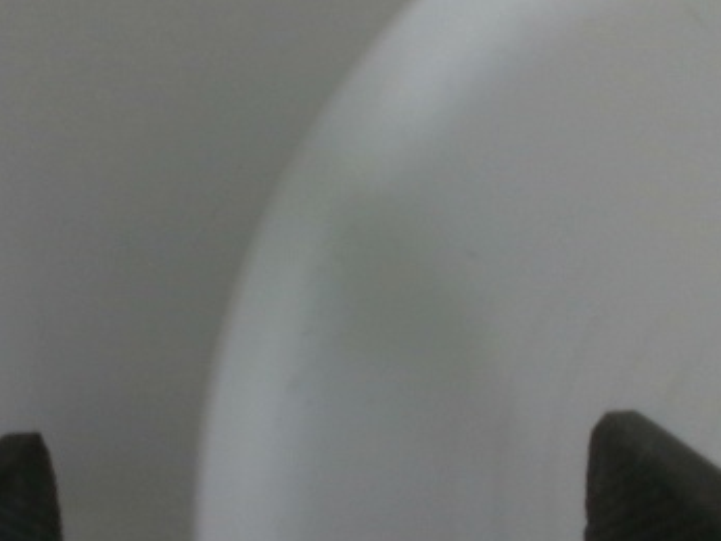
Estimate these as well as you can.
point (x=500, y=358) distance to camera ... 15.9 centimeters
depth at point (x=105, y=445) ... 15.5 centimeters
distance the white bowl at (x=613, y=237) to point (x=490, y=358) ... 3.0 centimeters
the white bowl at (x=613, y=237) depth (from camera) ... 16.5 centimeters
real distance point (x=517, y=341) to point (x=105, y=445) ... 7.1 centimeters
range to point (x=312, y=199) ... 15.8 centimeters
